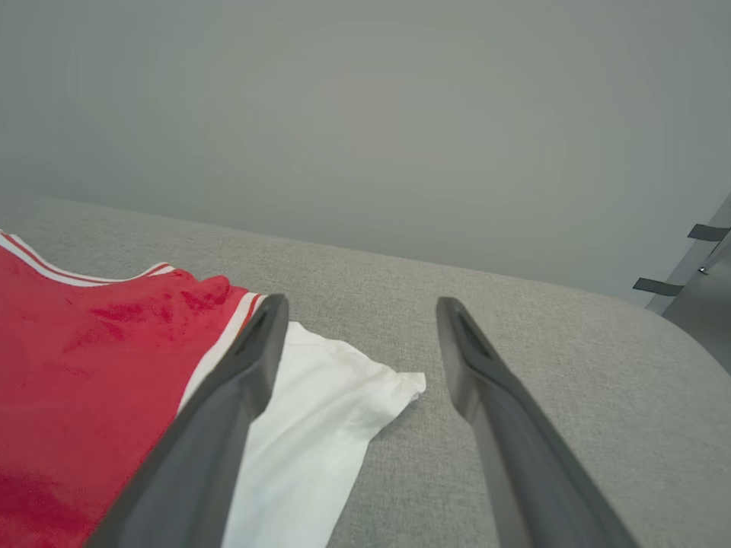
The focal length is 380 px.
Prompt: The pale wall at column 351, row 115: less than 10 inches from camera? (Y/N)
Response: N

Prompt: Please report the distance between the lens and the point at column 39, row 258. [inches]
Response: 10.2

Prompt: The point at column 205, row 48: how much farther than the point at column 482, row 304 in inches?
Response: 5.0

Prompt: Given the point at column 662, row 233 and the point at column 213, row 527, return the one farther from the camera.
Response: point at column 662, row 233

